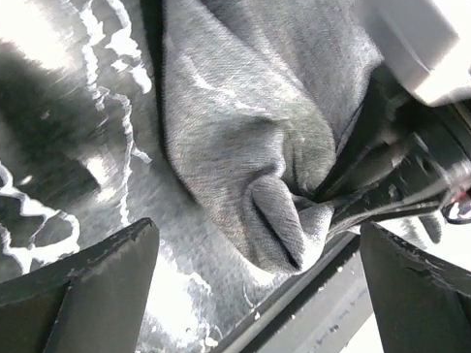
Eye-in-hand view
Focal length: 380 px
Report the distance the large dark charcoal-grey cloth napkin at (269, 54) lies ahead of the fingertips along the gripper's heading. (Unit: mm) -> 72mm
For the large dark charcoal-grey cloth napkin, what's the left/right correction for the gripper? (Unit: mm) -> Right 3mm
